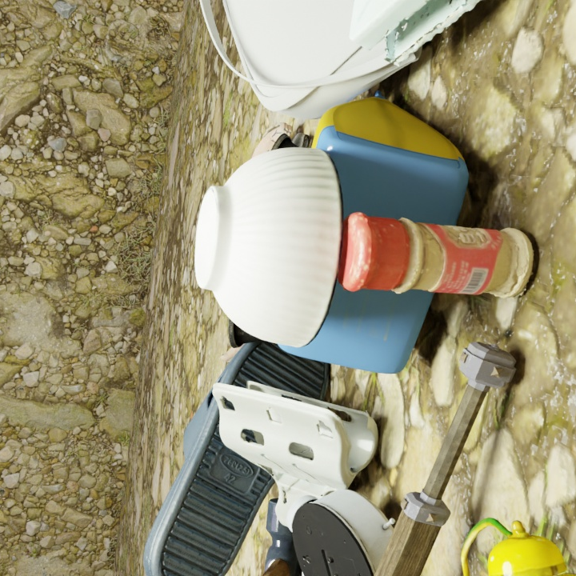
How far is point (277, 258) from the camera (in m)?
0.395
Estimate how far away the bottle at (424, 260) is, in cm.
40.5
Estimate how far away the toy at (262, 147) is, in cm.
86.6
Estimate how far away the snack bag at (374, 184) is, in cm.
55.5
